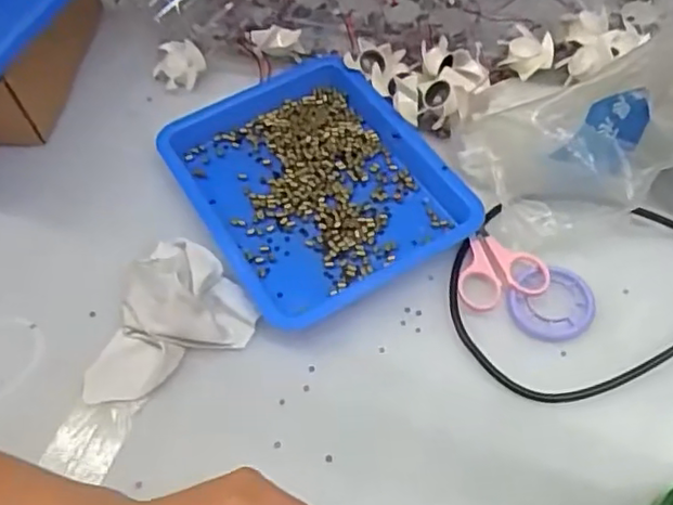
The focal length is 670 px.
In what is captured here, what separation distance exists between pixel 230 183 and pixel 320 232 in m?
0.088

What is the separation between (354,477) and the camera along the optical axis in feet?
1.324

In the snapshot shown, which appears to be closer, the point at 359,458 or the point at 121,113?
the point at 359,458

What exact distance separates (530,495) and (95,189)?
39.7 cm

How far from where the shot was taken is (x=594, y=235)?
1.547 feet

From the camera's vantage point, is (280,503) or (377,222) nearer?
(280,503)

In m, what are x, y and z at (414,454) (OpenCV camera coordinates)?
(0.048, 0.123, 0.408)

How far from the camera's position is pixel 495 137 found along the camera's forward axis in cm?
49.1

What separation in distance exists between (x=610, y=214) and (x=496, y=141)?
0.317ft

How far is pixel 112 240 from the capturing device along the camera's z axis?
512 millimetres

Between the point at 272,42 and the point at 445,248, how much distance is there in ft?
0.809

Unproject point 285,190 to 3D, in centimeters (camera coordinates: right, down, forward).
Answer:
(-3.9, -4.8, 52.3)

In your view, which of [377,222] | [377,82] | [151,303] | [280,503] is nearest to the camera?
[280,503]

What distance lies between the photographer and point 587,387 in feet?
1.371

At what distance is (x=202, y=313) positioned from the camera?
444 mm

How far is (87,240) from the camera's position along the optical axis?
0.519 meters

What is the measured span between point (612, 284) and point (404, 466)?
192 millimetres

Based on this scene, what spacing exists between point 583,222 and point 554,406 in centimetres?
13.9

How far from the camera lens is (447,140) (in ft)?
1.777

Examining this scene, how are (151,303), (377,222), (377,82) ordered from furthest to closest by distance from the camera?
1. (377,82)
2. (377,222)
3. (151,303)

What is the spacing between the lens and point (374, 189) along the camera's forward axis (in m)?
0.518

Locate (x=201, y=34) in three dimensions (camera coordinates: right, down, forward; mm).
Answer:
(-120, -194, 602)

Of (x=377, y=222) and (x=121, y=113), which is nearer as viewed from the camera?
(x=377, y=222)
